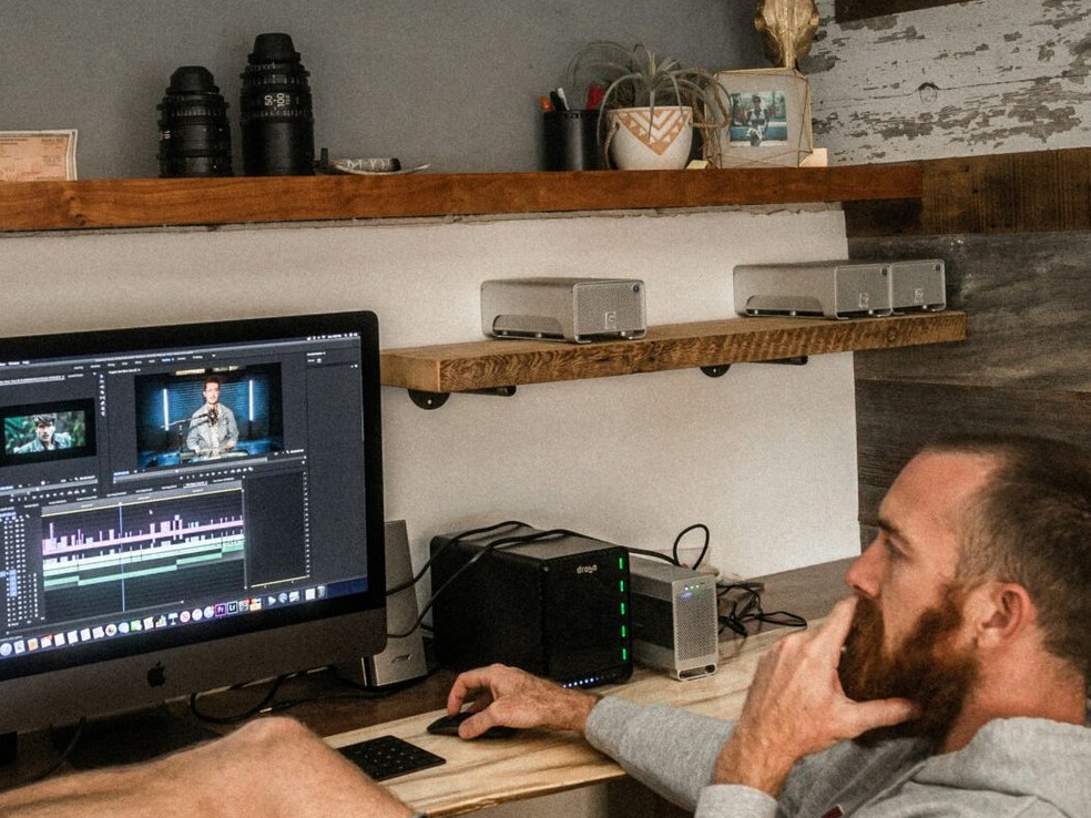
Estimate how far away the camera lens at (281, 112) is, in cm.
235.9
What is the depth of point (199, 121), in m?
2.307
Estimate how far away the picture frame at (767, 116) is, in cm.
293.2
